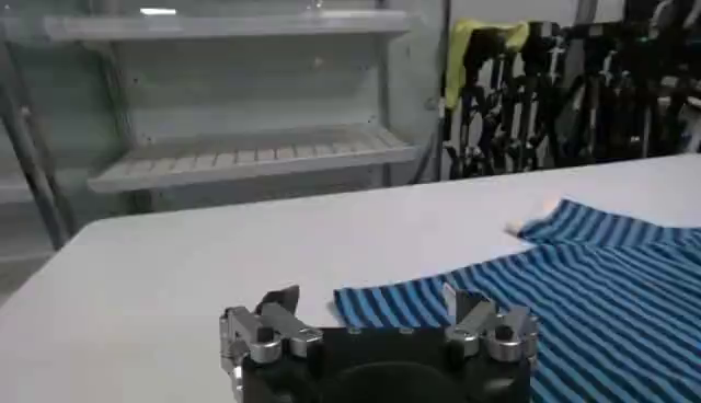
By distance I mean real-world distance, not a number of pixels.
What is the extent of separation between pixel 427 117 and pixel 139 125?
0.957 meters

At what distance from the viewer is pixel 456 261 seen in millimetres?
415

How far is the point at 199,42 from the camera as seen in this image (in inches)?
46.37

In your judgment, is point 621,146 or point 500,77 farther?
point 621,146

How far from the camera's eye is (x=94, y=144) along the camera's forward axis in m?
1.014

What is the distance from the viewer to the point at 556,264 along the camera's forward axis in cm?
39.2

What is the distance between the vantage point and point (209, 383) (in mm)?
272

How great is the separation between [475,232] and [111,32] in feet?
2.972

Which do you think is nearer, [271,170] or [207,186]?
[271,170]

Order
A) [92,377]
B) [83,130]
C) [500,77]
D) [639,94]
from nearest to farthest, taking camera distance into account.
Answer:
[92,377]
[83,130]
[500,77]
[639,94]

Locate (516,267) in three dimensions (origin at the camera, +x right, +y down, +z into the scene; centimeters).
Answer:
(17.7, 6.6, 38.8)

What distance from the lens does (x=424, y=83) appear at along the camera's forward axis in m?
1.020

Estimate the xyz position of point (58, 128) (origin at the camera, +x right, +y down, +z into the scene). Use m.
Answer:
(-0.690, -0.182, 0.844)

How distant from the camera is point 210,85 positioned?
48.45 inches

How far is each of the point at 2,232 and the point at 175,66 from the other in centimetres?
78.2

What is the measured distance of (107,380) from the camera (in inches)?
10.96

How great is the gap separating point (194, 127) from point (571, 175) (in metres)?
1.151
